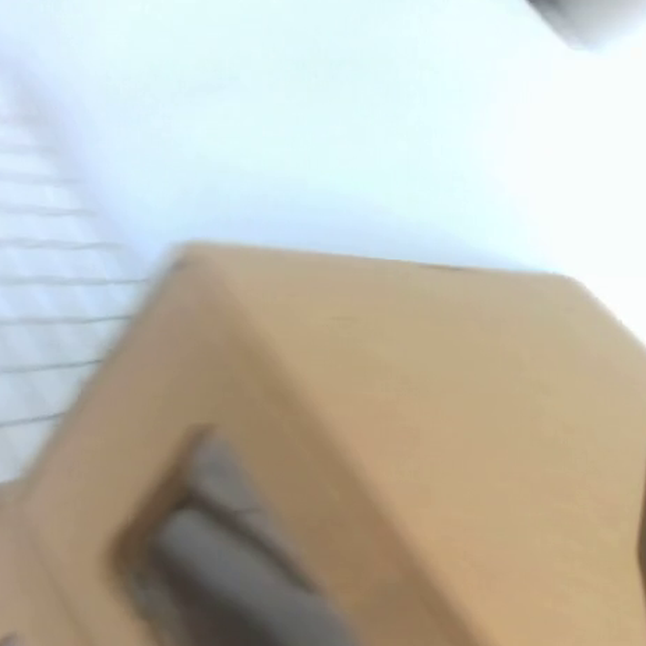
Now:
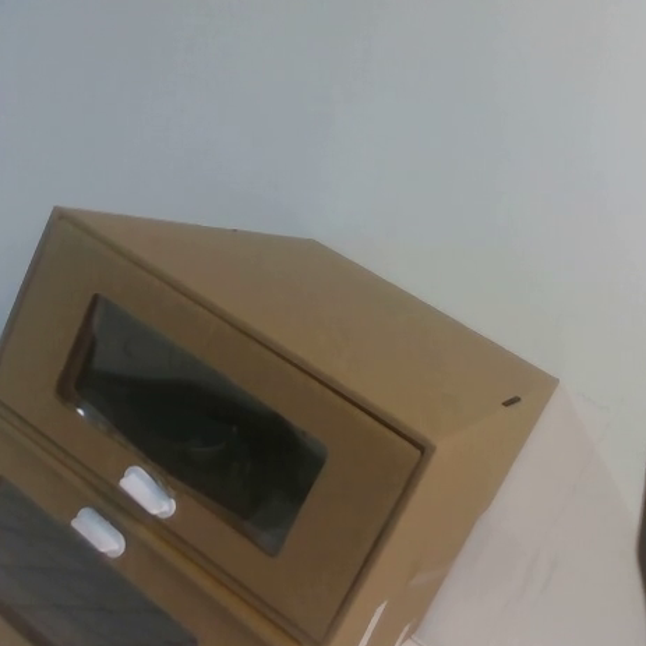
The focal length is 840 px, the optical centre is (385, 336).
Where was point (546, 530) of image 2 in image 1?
out of view
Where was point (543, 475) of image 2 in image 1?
out of view
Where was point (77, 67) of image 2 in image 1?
out of view
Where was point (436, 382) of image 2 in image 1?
out of view
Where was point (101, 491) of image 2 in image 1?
out of view
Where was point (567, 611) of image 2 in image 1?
out of view
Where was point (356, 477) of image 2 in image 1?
out of view
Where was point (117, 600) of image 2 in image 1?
out of view
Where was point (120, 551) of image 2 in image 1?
out of view
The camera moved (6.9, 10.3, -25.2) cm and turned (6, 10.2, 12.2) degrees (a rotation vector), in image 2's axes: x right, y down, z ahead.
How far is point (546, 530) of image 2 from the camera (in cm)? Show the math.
Same point in image 1: out of view, so can't triangulate
Depth by eye ≈ 79.6 cm
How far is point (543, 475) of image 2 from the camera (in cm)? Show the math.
Same point in image 1: out of view, so can't triangulate
Depth by eye ≈ 79.3 cm
